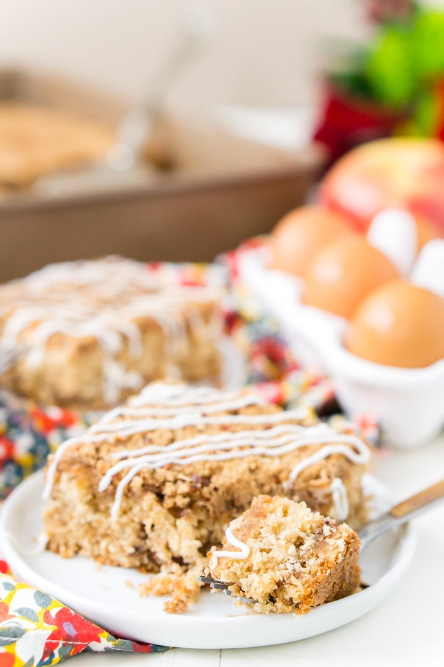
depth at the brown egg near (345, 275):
56.4 cm
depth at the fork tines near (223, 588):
40.4 cm
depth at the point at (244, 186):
74.4 cm
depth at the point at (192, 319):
59.7 cm
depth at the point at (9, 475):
50.6 cm
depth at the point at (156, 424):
46.1 cm
